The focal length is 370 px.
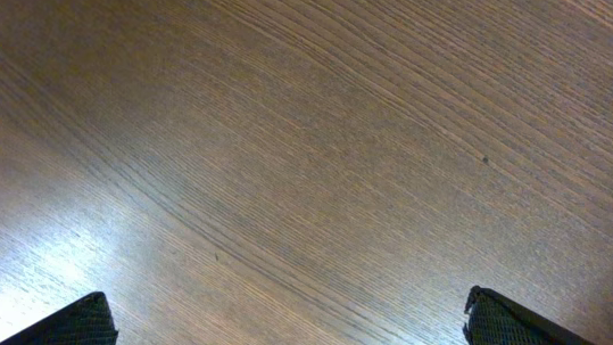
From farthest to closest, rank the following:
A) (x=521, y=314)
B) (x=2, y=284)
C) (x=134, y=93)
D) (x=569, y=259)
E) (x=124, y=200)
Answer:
(x=2, y=284), (x=124, y=200), (x=134, y=93), (x=569, y=259), (x=521, y=314)

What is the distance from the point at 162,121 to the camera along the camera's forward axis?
0.941ft

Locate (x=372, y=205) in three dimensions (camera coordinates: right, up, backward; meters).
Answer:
(0.048, -0.024, -0.273)

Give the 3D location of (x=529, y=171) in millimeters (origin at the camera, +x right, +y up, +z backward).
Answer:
(149, 1, -251)

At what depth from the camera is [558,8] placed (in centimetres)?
23.1

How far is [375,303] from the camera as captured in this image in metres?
0.287

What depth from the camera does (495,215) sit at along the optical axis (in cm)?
26.0

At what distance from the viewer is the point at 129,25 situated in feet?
0.907

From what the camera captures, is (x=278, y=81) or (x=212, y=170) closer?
(x=278, y=81)

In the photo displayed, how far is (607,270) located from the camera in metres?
0.255

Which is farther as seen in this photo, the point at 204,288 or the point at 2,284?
the point at 2,284

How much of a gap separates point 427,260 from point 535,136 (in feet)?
0.365

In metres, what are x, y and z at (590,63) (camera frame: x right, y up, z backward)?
(0.176, 0.068, -0.234)

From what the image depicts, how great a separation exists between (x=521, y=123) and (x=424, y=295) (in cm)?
13.9

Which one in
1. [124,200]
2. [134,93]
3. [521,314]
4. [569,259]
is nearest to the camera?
[521,314]

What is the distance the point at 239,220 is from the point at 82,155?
0.479ft

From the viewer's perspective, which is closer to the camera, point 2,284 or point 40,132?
point 40,132

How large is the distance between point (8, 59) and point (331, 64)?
27.0cm

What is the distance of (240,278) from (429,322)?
153mm

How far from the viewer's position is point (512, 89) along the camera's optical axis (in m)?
0.243

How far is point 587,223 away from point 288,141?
0.212 metres

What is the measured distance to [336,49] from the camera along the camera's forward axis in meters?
0.256

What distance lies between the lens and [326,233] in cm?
28.3
